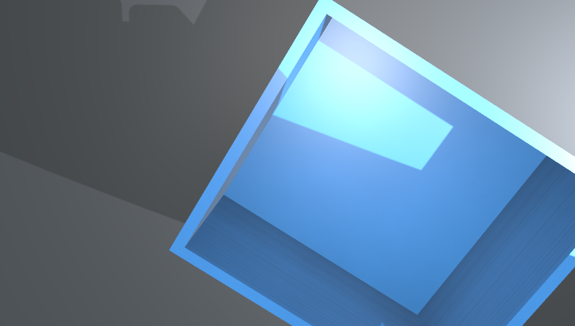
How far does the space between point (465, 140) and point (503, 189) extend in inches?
1.16

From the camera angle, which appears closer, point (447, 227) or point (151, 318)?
point (447, 227)

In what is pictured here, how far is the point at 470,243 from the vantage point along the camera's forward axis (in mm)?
247

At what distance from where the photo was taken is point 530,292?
186 millimetres

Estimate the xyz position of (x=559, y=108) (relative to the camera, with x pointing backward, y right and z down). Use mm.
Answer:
(-230, 120, -24)

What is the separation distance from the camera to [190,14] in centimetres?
23.8

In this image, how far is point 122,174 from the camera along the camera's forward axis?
26.2cm

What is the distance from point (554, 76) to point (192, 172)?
6.74 inches

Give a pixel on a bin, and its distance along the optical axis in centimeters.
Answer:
(388, 198), 24.6 centimeters

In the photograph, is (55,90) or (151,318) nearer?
(55,90)

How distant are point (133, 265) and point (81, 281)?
3.2 cm

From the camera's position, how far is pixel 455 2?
0.224 metres

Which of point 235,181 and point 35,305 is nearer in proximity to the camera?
point 235,181

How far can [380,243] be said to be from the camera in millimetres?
252

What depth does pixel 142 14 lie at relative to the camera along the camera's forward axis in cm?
24.0

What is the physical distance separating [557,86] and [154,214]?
0.653 feet

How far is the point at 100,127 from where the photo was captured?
0.842ft

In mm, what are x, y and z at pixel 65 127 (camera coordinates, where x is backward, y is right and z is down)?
(-259, -111, -18)
